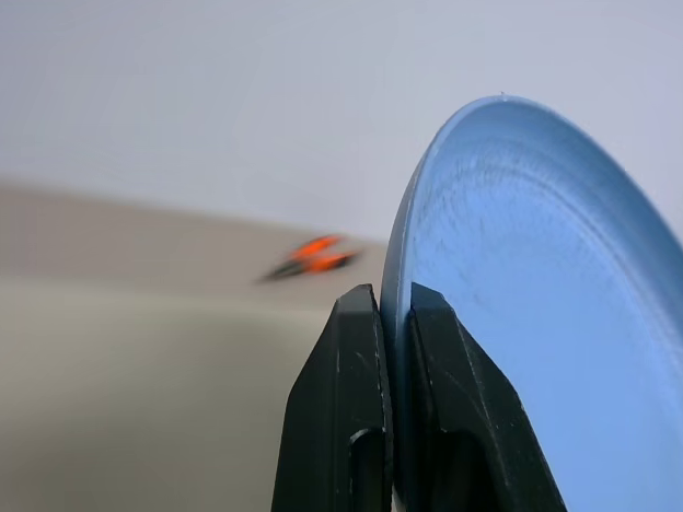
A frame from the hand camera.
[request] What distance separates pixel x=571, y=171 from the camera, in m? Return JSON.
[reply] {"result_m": 0.190}
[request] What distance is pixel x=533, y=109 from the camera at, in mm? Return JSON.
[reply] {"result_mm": 168}
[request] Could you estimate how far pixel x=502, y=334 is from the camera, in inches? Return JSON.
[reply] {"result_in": 5.6}
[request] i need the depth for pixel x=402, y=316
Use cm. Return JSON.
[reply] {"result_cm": 7.9}
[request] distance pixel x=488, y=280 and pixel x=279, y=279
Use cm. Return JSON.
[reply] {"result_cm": 36.0}
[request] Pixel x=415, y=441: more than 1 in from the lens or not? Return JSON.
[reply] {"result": true}
